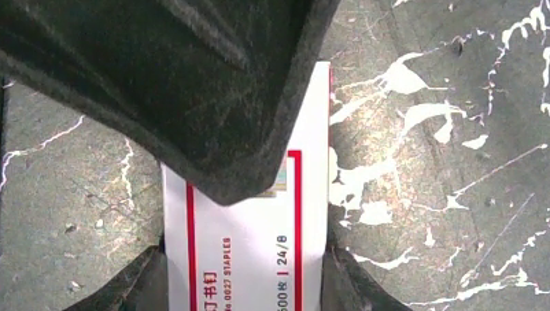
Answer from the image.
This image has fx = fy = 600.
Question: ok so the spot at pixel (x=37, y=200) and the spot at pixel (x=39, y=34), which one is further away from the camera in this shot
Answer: The spot at pixel (x=37, y=200)

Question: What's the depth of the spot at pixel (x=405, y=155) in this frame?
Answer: 149mm

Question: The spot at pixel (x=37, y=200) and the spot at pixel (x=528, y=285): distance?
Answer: 128mm

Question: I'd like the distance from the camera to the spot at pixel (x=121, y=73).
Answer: 87mm

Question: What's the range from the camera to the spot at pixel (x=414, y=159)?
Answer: 149mm

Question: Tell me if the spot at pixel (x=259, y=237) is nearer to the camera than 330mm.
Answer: Yes

